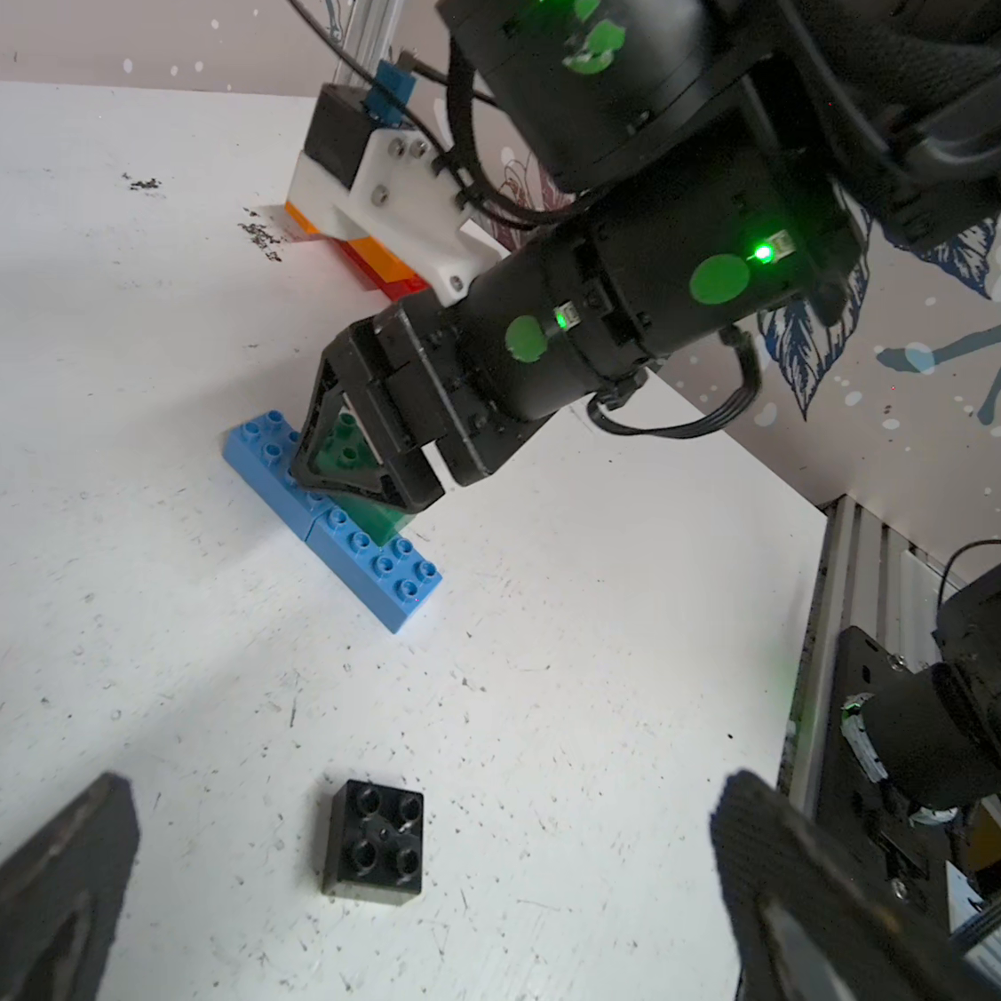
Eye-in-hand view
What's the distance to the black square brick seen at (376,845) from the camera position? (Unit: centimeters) 21.2
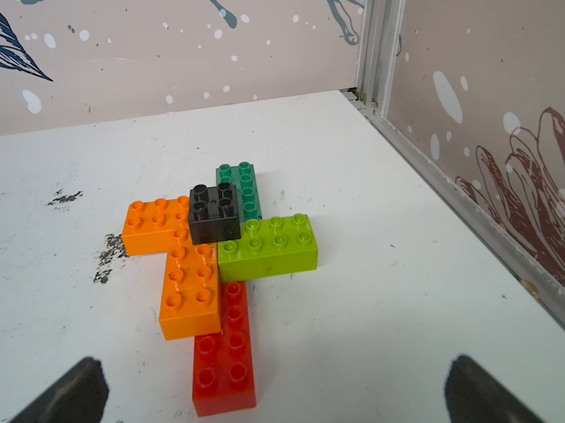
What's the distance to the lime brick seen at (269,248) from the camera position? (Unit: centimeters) 22.4
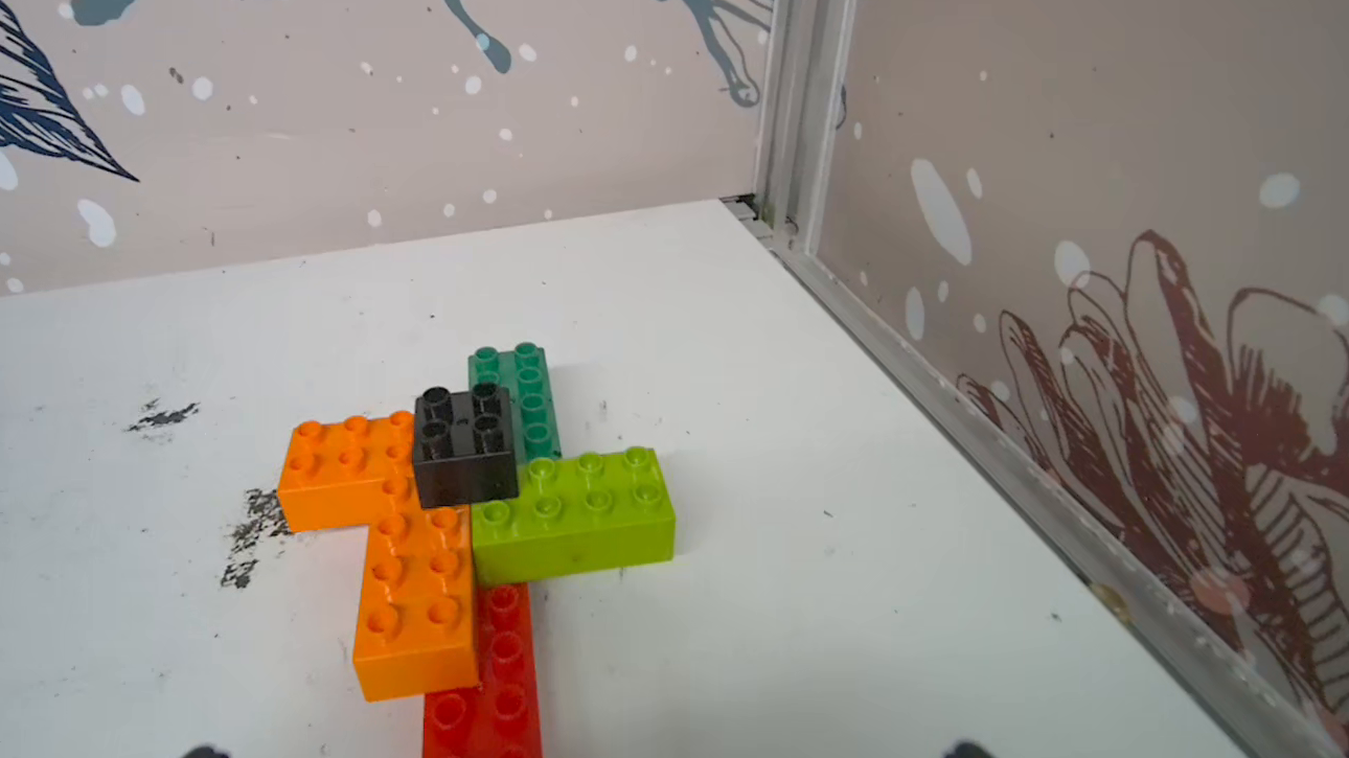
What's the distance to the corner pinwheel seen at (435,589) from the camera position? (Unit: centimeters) 20.3
